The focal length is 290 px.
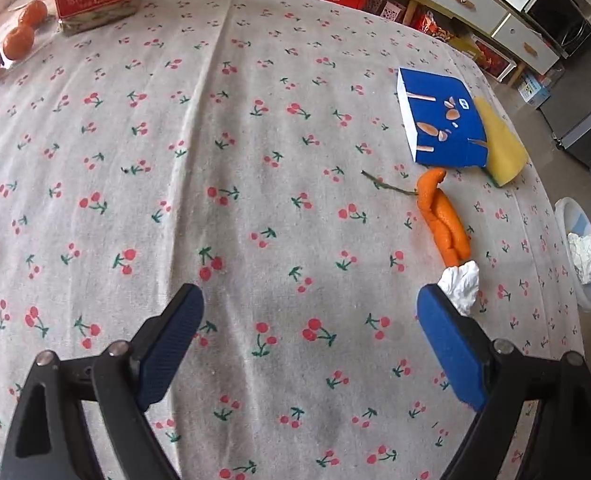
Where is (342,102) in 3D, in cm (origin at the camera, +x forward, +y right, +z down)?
(21.0, 3.7, -10.9)

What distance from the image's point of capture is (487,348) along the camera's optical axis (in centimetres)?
6.8

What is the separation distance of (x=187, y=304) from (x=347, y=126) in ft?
0.551

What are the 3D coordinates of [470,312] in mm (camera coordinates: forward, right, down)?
(156, 109, 49)

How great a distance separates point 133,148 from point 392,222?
169 mm

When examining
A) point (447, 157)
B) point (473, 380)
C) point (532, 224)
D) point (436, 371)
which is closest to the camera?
point (473, 380)

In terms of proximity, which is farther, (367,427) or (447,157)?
(447,157)

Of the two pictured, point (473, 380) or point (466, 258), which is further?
point (466, 258)

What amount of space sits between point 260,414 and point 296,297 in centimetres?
6.5

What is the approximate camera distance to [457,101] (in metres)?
0.207

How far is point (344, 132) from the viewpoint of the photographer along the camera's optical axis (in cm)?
19.9

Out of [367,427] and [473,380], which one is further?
[367,427]

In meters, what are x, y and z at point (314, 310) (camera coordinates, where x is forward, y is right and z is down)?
(0.150, 0.010, 0.037)

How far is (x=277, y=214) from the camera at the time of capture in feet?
0.537

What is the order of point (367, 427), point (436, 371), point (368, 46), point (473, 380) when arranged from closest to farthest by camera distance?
point (473, 380)
point (367, 427)
point (436, 371)
point (368, 46)

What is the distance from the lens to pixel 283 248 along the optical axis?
15.8cm

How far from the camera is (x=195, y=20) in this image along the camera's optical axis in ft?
0.659

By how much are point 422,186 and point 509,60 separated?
1.530 m

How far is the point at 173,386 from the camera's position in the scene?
0.377 ft

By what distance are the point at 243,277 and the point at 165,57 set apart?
18.1 centimetres

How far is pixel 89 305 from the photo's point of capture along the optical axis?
0.116 m

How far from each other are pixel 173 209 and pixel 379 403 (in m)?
0.154

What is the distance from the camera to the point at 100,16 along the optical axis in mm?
166
